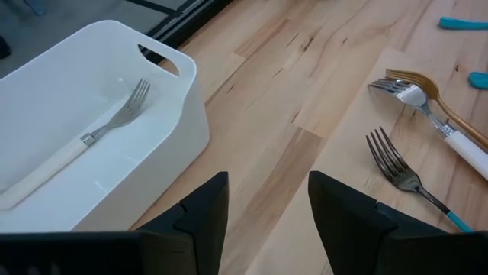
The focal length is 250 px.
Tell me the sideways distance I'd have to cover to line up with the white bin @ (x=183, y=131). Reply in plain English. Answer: For the white bin @ (x=183, y=131): 2.3 in left.
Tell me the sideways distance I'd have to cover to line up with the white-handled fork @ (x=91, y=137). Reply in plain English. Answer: For the white-handled fork @ (x=91, y=137): 6.5 in left.
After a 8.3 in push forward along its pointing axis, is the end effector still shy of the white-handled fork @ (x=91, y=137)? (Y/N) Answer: N
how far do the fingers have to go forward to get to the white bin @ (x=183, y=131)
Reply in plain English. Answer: Close to 3.3 in.
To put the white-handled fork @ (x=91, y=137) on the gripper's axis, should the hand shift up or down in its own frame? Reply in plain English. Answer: You'd move down.
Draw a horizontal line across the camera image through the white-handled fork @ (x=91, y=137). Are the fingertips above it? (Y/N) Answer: N.
